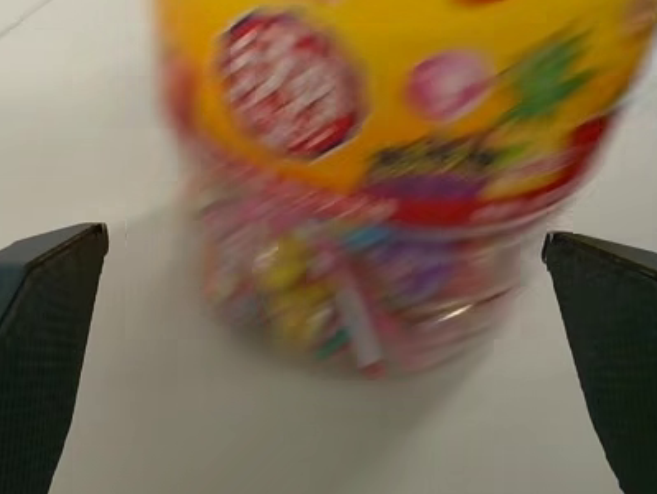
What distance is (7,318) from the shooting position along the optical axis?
0.065m

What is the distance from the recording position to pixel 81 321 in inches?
3.45

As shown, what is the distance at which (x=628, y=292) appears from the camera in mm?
83

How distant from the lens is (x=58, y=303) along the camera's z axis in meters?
0.079

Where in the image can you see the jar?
(417,74)

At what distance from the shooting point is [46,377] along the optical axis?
0.247ft
